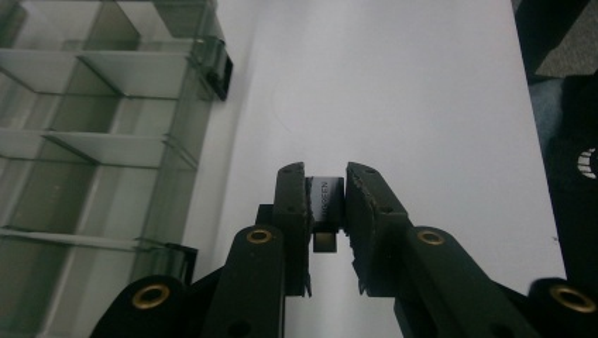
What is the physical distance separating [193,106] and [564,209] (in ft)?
0.854

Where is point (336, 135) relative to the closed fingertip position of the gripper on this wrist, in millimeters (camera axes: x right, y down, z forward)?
(13, -28, 72)

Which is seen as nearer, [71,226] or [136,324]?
[136,324]

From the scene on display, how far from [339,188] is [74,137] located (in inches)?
5.35

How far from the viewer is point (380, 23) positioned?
8.36 inches

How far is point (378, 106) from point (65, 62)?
184 mm

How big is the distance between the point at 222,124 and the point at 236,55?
0.176ft

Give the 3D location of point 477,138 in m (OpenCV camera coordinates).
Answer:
(0.105, -0.018, 0.180)

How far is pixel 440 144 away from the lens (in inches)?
7.09

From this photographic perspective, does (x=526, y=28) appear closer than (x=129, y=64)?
No

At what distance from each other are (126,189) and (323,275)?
12.4 centimetres

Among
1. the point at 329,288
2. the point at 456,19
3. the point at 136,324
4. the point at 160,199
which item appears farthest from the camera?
the point at 456,19

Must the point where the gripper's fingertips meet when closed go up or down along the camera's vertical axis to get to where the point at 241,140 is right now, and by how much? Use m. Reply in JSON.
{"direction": "up", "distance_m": 0.025}

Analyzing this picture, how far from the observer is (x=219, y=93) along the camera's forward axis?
0.187m

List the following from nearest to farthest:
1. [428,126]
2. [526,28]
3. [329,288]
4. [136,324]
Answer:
[136,324] < [329,288] < [428,126] < [526,28]

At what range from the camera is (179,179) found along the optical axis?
0.503 feet

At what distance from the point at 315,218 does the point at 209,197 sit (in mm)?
106

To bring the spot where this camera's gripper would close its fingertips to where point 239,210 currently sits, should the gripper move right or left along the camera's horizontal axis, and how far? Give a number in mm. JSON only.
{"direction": "left", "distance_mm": 44}

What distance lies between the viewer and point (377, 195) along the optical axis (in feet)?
0.269

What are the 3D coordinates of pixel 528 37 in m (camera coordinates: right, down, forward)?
(0.310, -0.179, 0.410)

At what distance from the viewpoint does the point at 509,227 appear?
162 millimetres

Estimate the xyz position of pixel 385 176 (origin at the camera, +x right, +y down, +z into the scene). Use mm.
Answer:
(50, 4, 175)

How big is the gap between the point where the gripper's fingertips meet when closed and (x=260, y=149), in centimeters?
8.1

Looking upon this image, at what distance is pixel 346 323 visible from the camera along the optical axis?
0.497 ft

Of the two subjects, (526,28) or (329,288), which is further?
(526,28)

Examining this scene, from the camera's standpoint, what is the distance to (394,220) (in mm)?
74

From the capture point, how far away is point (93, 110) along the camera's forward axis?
0.178 meters
